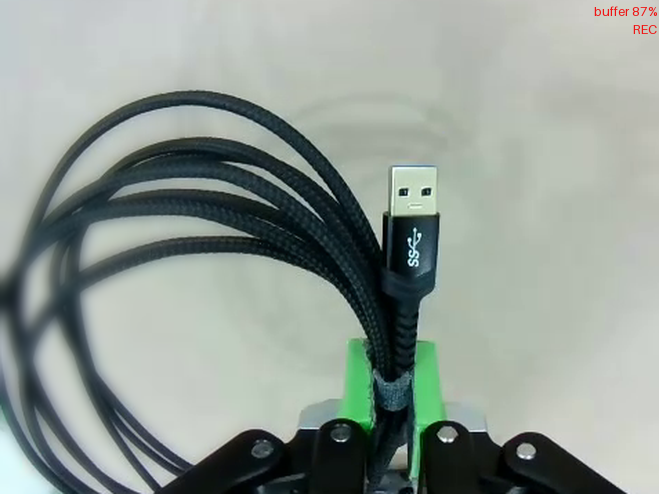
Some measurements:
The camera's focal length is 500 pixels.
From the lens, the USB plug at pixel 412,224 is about 11.7 cm away.
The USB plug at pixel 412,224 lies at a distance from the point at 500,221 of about 15.9 cm.
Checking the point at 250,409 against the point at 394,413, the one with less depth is the point at 394,413.
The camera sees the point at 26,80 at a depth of 24.1 cm.
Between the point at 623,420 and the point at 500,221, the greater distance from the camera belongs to the point at 623,420.
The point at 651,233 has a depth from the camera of 25.5 cm.
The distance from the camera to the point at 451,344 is 28.9 cm.
